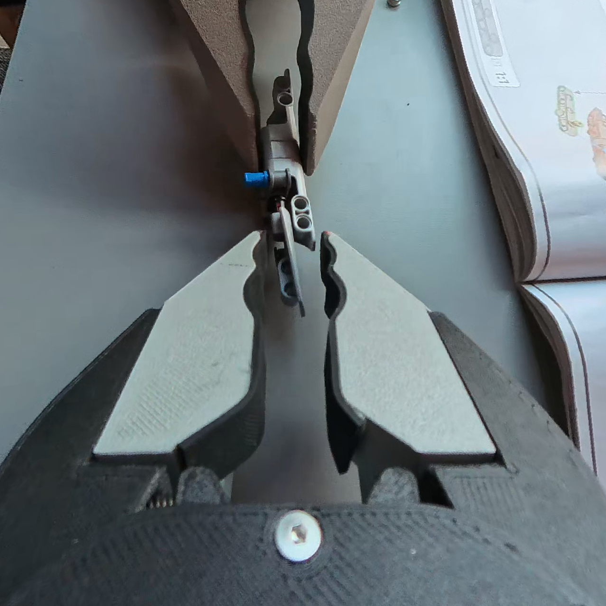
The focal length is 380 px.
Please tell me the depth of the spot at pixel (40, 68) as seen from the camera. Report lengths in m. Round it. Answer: 0.17 metres.
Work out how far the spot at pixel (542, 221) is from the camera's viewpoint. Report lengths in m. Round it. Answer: 0.16 metres.
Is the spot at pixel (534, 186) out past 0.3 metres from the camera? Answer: No.
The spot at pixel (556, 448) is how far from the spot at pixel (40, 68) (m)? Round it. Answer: 0.24 metres.
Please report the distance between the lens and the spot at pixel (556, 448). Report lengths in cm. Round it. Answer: 7 centimetres.
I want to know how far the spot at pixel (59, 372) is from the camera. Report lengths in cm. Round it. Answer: 14 centimetres.
